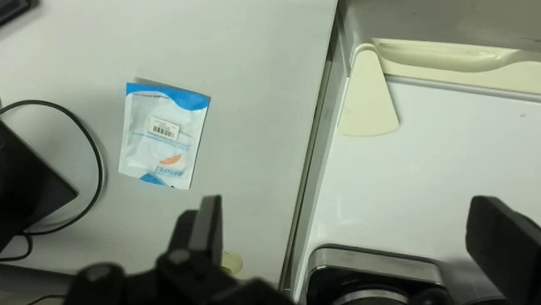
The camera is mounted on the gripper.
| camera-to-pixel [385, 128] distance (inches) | 22.8 |
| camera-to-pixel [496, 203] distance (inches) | 6.0 |
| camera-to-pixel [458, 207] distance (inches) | 25.2 |
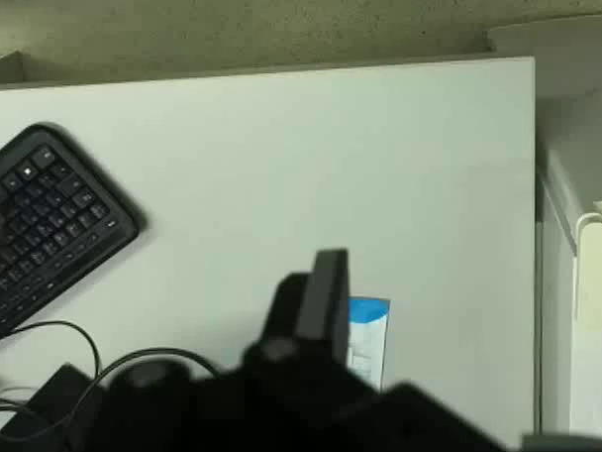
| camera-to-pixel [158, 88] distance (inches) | 33.1 |
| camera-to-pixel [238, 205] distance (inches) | 34.9 |
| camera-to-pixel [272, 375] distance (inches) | 4.4 |
